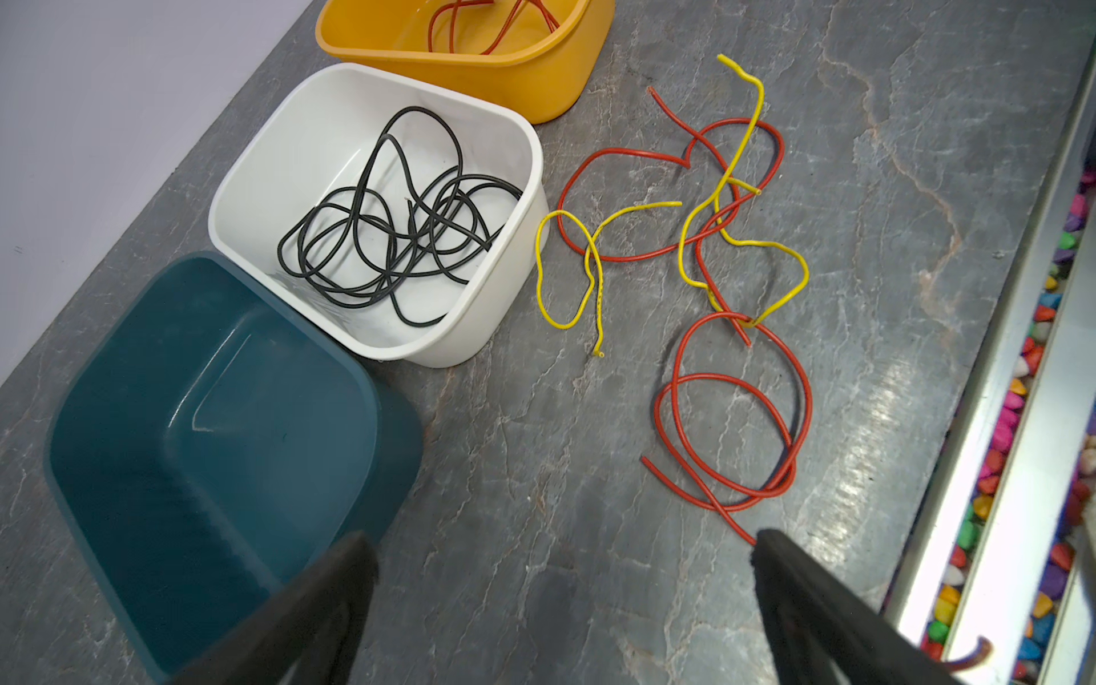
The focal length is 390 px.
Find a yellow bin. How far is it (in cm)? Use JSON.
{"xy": [531, 77], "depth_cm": 26.7}
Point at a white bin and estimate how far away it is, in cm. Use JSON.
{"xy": [310, 148], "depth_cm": 32.7}
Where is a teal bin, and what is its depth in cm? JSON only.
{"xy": [230, 448], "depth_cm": 29.0}
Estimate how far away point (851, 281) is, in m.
0.221
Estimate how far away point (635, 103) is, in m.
0.300
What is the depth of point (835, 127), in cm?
25.3
